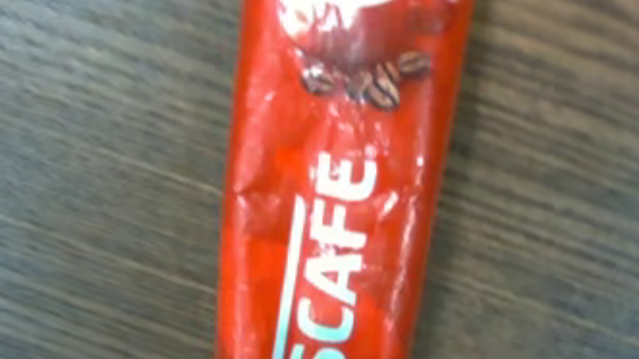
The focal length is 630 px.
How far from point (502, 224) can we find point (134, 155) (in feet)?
0.178

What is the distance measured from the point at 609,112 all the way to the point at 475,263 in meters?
0.028

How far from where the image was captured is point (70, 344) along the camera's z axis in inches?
3.80

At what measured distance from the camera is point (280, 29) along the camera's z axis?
0.075 meters

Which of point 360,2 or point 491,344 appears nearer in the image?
point 360,2

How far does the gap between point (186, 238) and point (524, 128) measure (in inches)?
2.01

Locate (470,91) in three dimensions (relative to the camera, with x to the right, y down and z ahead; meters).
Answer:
(0.021, -0.012, 0.087)

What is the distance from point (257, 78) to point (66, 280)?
4.6 cm

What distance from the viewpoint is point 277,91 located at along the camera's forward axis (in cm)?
7.6

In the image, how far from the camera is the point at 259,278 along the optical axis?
0.261 feet

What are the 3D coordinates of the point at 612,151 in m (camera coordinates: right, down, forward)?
(0.041, -0.004, 0.088)

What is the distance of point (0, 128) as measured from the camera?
0.090 meters

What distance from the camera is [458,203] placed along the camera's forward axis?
9.0cm

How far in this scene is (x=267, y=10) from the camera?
0.075m

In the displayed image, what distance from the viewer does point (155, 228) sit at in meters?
0.093

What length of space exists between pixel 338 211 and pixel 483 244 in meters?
0.026

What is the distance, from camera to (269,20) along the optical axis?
75 mm

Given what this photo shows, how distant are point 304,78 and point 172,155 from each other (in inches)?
1.03

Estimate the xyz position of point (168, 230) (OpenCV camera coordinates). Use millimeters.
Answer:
(-22, 8, 93)
